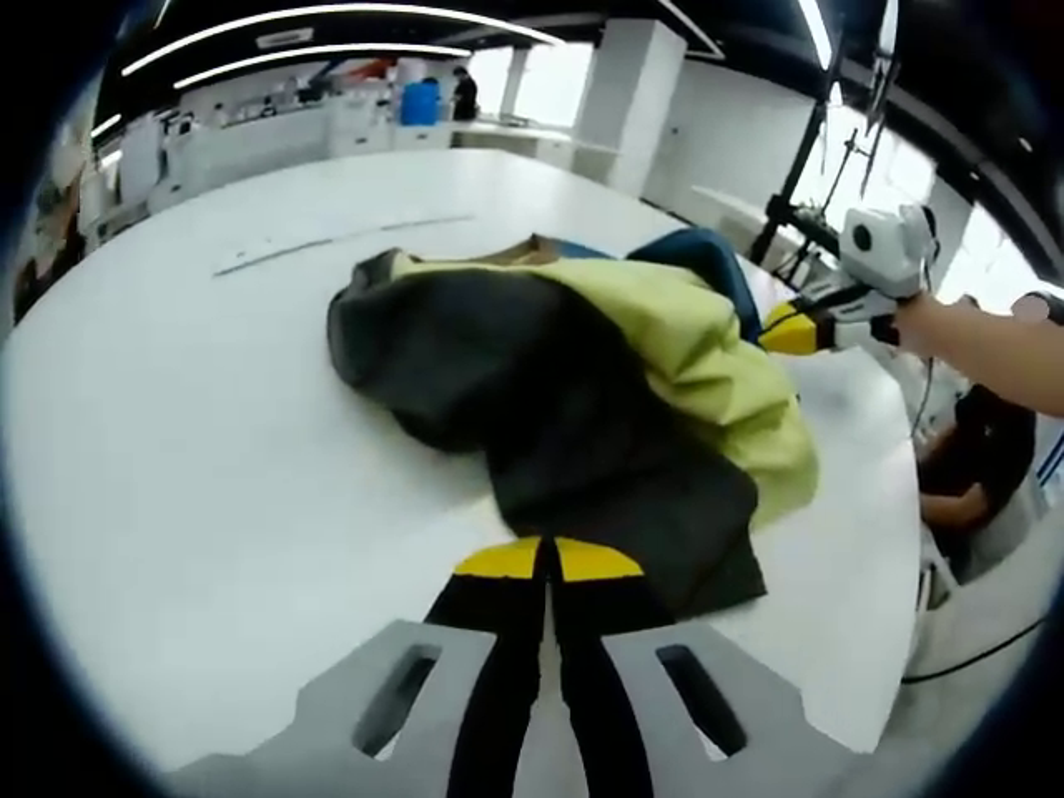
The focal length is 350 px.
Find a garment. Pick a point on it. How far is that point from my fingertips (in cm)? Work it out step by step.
Where the fingertips would meet: pixel (539, 530), depth ≈ 12.4 cm
Garment: pixel (492, 361), depth ≈ 12.5 cm
Forward = object depth − fingertip depth = 12.5 − 12.4 = 0.1 cm
Right of the fingertips ≈ -1.6 cm
Down from the fingertips ≈ -6.2 cm
Total distance = √(forward² + right² + down²) = √(0.1² + (-1.6)² + (-6.2)²) = 6.4 cm
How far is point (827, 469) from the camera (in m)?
0.189
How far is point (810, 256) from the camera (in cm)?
131.9
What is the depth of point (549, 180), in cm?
60.5
